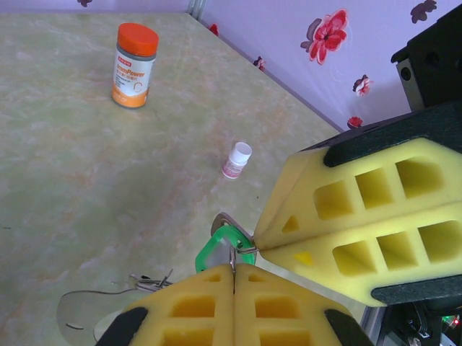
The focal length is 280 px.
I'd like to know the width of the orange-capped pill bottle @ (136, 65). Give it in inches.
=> 1.9 inches.
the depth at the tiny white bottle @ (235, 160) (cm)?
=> 39.4 centimeters.
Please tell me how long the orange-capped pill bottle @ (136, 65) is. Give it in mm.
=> 115 millimeters.
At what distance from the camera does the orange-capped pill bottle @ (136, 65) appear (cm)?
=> 37.6 centimeters.
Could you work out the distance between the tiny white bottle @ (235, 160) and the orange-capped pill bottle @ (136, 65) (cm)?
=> 18.4 centimeters.
